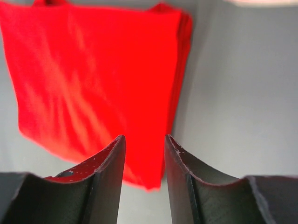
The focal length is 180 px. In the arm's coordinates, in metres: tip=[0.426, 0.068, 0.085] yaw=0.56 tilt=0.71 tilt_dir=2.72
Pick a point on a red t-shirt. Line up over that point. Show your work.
Red t-shirt: at (92, 74)
Going straight down, the gripper lands at: (166, 118)
Gap right in the image ≈ -0.089 m
Gap up in the image ≈ 0.042 m
Image right, in the arm's axes = (cos(yaw), sin(yaw)) = (cos(0.56), sin(0.56)) = (0.847, 0.531)
Image up, in the arm's axes = (-sin(yaw), cos(yaw)) = (-0.531, 0.847)
Move = gap right * image right + gap up * image up = -0.089 * (0.847, 0.531) + 0.042 * (-0.531, 0.847) = (-0.098, -0.012) m
New position = tip + move = (0.426, 0.068) + (-0.098, -0.012) = (0.328, 0.056) m
Length of the move = sqrt((-0.098)^2 + (-0.012)^2) = 0.099 m
Lined up to begin with (within 0.02 m)? 0.099 >= 0.02, so no
